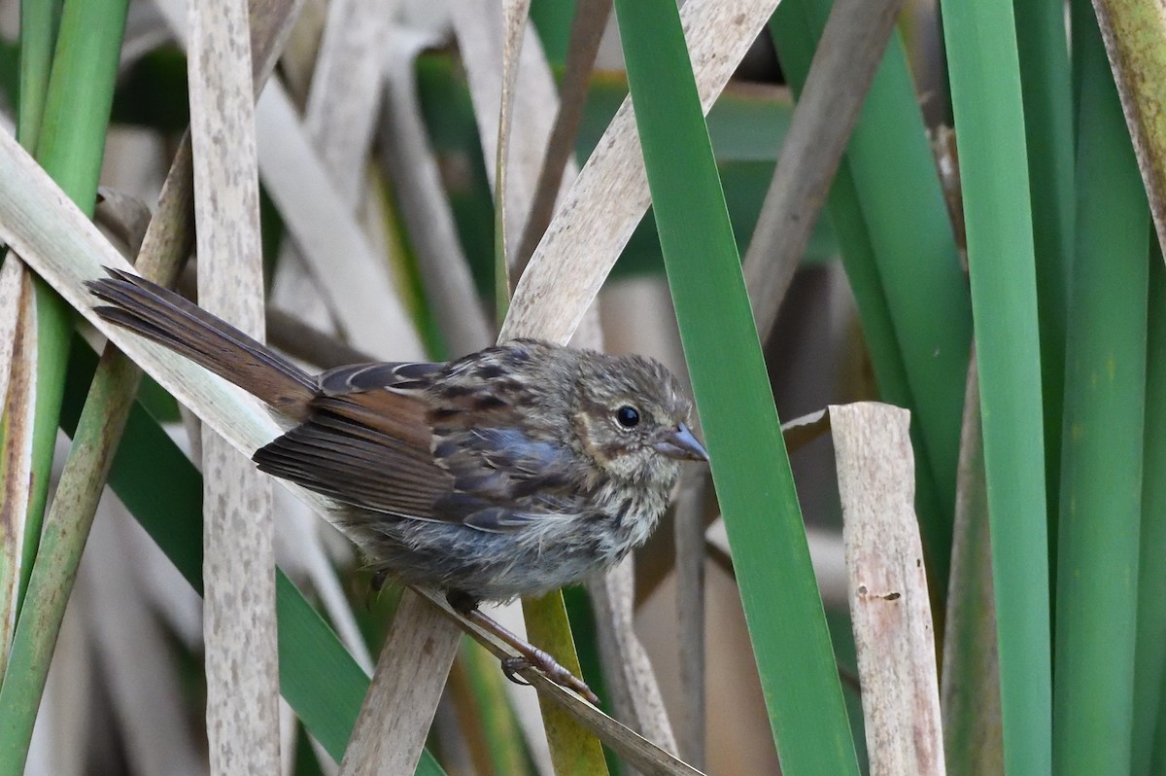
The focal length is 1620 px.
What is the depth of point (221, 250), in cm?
29.8
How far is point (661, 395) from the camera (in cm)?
33.1
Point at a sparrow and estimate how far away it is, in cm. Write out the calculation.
Position in the image: (455, 451)
Endpoints: (95, 311), (660, 512)
Size in the image = √((660 - 95)² + (512 - 311)²) = 600 px
Actual size ≈ 11.9 cm
Depth = focal length × actual size / size in the image = 1620 × 11.9 / 600 = 32.1 cm
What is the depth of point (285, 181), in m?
0.36
